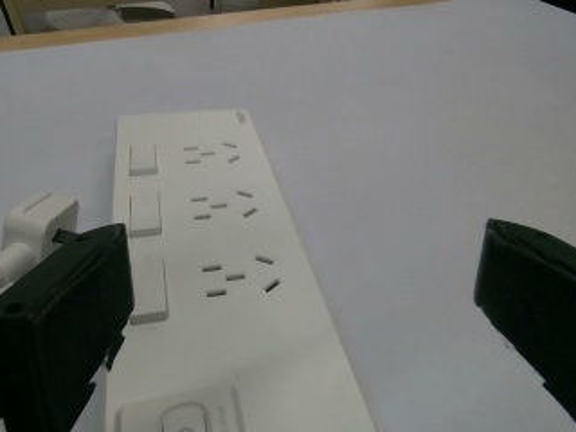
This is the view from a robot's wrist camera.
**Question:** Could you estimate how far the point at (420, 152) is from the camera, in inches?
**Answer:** 11.6 in

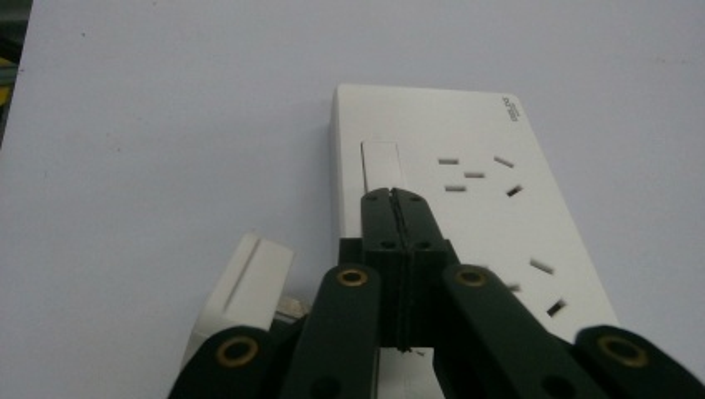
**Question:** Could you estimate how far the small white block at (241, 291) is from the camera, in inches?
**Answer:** 3.5 in

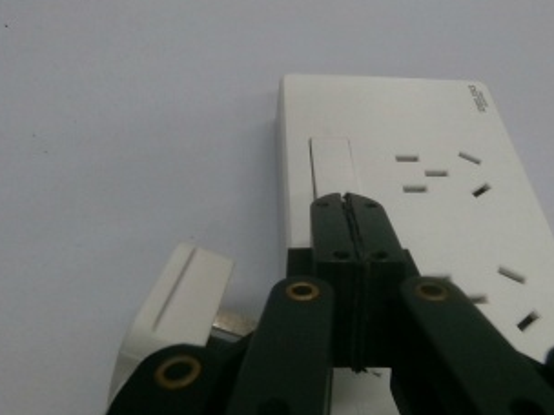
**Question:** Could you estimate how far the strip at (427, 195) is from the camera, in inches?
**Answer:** 5.0 in

